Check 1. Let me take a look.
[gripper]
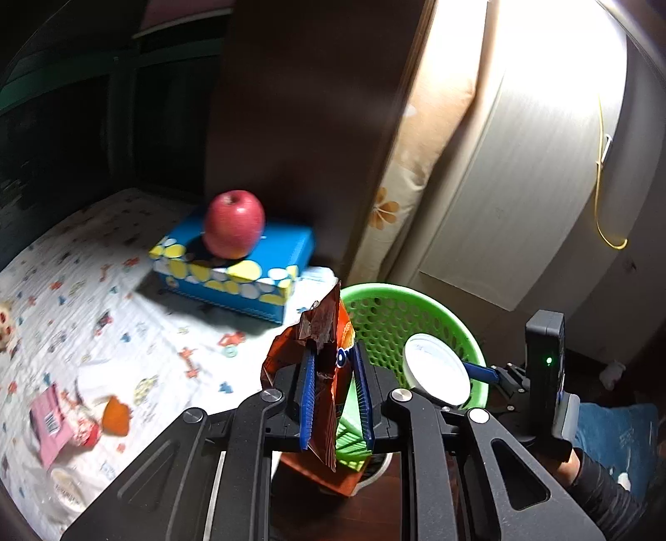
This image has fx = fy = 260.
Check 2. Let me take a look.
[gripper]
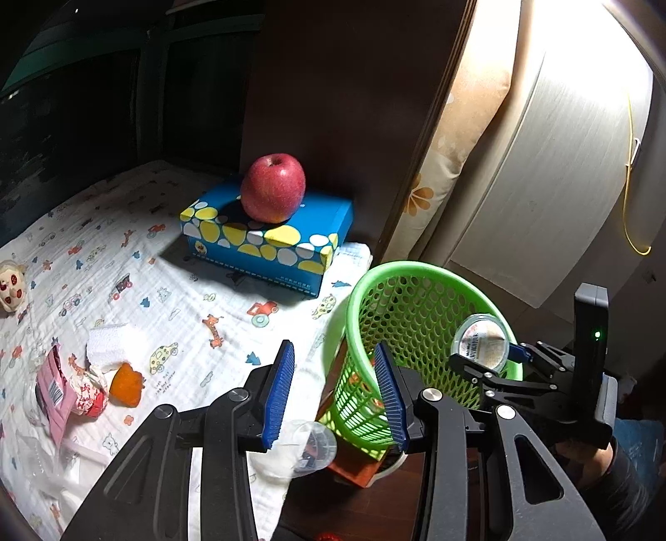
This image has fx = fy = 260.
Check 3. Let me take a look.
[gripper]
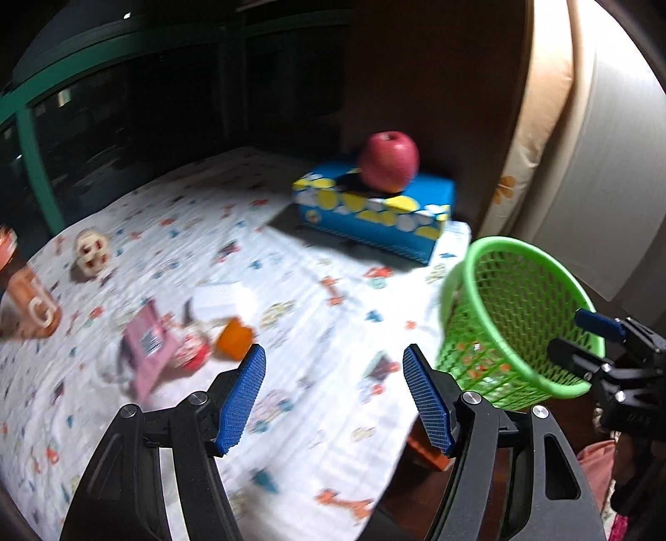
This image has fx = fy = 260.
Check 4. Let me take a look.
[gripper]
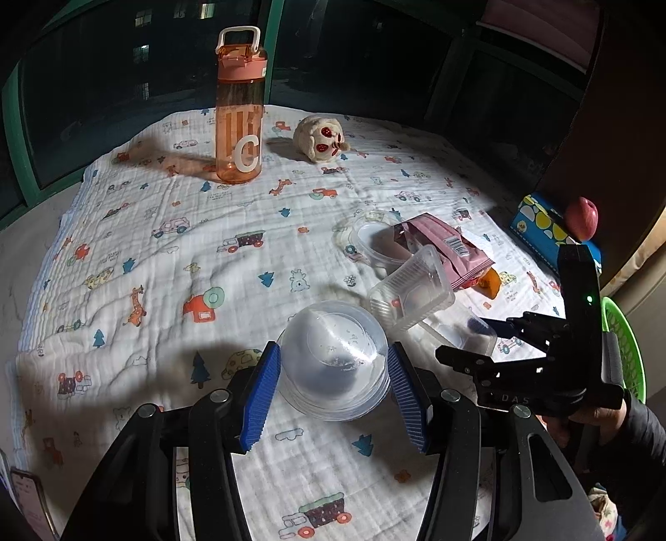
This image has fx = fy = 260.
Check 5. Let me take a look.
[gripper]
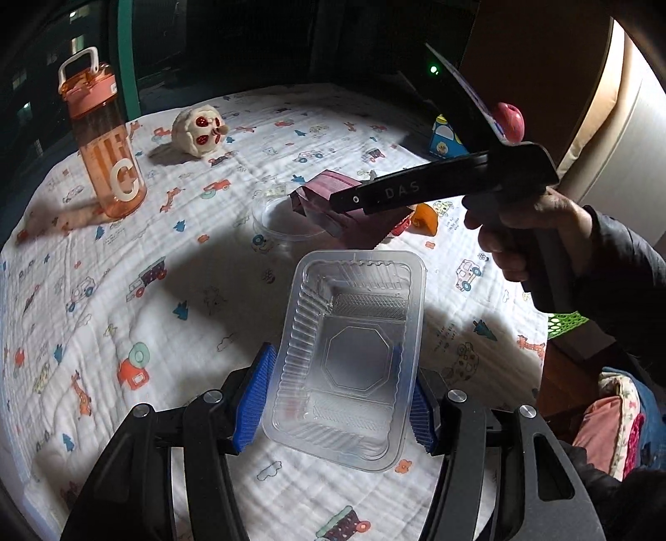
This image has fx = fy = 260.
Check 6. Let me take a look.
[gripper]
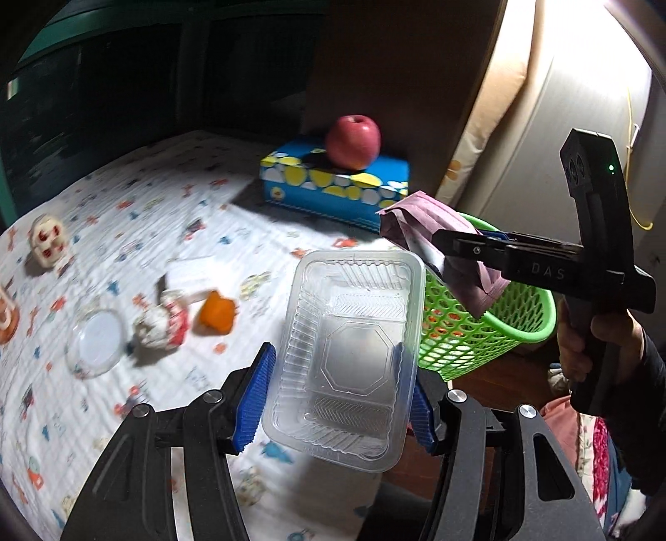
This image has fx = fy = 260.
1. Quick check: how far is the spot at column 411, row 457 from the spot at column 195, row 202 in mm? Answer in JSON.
{"estimate_mm": 919}
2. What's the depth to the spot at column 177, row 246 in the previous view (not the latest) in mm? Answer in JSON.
{"estimate_mm": 237}
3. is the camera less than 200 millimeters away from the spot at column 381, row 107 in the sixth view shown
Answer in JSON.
{"estimate": false}
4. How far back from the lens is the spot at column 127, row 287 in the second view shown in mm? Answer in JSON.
{"estimate_mm": 296}
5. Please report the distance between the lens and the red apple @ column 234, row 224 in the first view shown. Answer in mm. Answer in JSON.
{"estimate_mm": 288}
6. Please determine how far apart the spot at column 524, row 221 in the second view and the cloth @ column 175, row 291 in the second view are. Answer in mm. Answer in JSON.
{"estimate_mm": 749}
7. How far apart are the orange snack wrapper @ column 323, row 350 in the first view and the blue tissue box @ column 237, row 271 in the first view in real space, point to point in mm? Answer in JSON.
{"estimate_mm": 239}
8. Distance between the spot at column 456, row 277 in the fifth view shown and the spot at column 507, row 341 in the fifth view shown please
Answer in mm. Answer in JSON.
{"estimate_mm": 91}
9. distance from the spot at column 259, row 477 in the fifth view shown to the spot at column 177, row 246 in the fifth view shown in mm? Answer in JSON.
{"estimate_mm": 232}
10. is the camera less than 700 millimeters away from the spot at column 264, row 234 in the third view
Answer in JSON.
{"estimate": true}
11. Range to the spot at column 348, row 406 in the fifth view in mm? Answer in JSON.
{"estimate_mm": 113}
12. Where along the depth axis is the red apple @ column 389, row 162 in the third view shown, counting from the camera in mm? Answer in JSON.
{"estimate_mm": 290}
